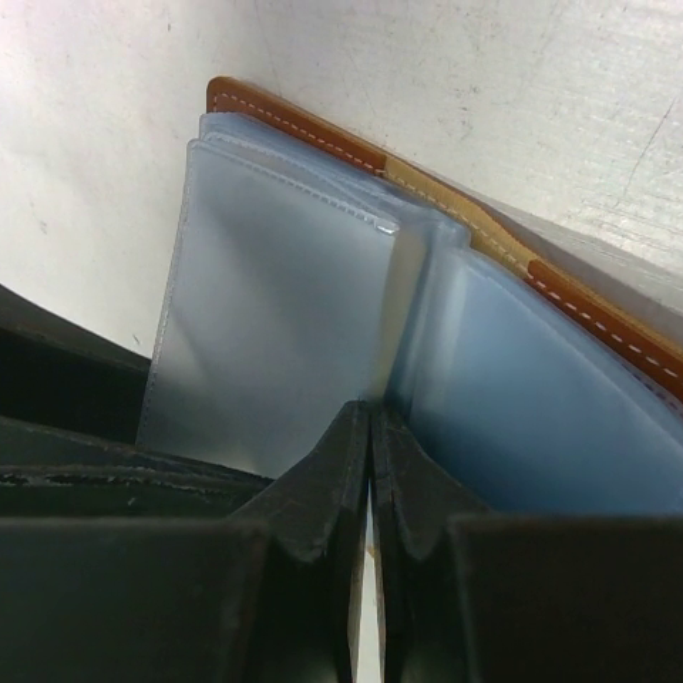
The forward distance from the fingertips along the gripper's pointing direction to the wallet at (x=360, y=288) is 1.1 cm.
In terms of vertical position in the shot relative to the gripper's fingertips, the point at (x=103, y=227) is further up.
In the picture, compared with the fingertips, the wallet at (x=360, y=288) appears higher.
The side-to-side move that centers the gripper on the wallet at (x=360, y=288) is 0.2 cm to the left.
